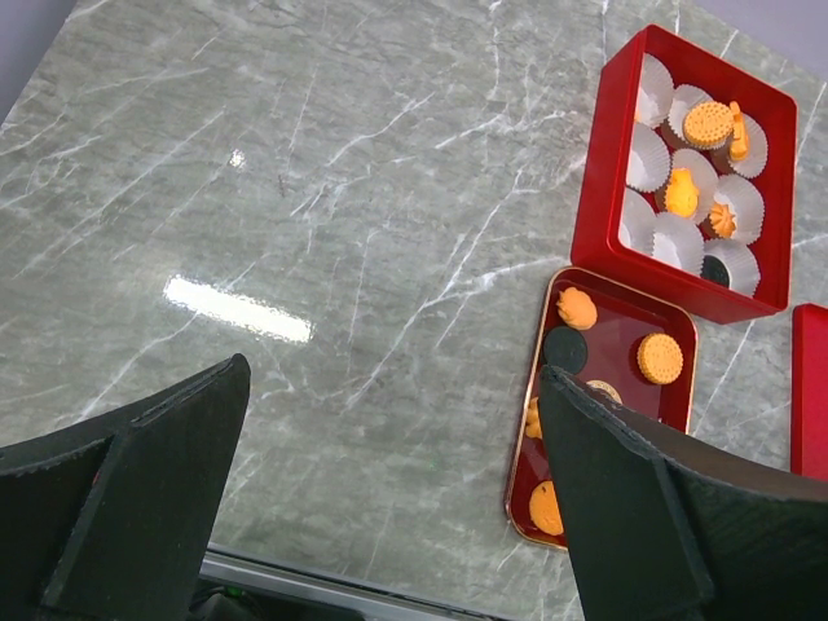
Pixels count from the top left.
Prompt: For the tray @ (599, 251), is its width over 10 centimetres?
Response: yes

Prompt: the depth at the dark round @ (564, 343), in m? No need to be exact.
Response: I'd say 0.45 metres.

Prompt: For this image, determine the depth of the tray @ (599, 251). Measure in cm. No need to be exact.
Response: The depth is 44 centimetres.

